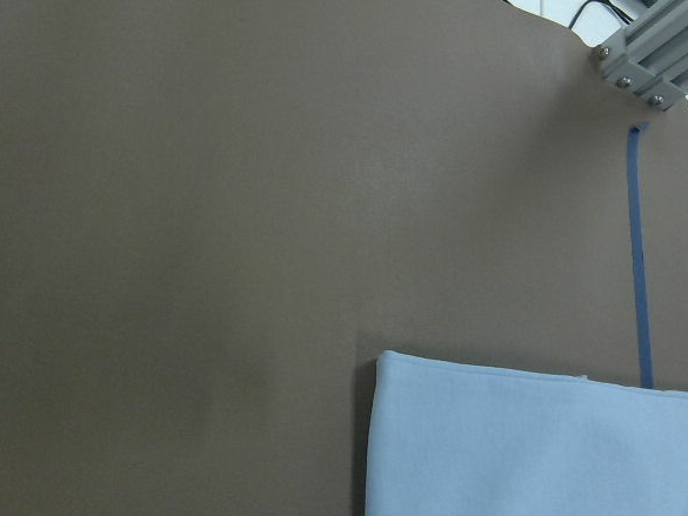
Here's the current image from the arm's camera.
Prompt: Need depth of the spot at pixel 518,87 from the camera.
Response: 36.1 cm.

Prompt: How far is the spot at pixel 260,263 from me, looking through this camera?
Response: 24.8 cm.

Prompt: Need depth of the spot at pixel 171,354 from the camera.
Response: 22.0 cm.

